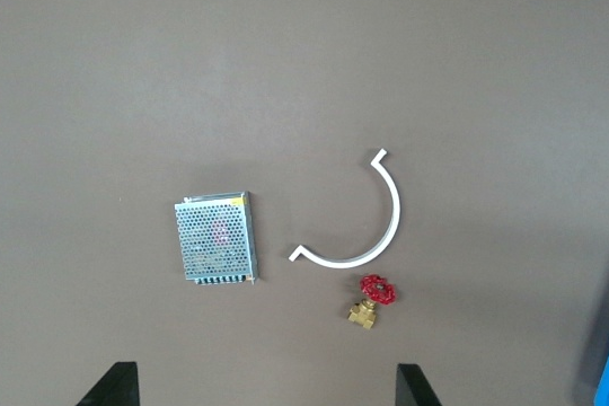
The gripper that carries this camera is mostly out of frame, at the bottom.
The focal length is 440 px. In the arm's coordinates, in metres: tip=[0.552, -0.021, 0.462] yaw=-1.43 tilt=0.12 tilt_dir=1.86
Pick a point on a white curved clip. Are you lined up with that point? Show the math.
White curved clip: at (334, 263)
Going straight down, the gripper lands at: (327, 231)
Offset right in the image ≈ 0.010 m
Offset up in the image ≈ -0.042 m
Image right, in the arm's axes = (cos(yaw), sin(yaw)) = (cos(-1.43), sin(-1.43)) = (0.140, -0.990)
Image up, in the arm's axes = (-sin(yaw), cos(yaw)) = (0.990, 0.140)
Move = offset right × image right + offset up × image up = 0.010 × (0.140, -0.990) + (-0.042) × (0.990, 0.140) = (-0.040, -0.016) m
New position = tip + move = (0.552, -0.021) + (-0.040, -0.016) = (0.512, -0.037) m
Length of the move = √((-0.040)² + (-0.016)²) = 0.043 m
Lined up (within 0.02 m)? 0.043 ≥ 0.02, so no
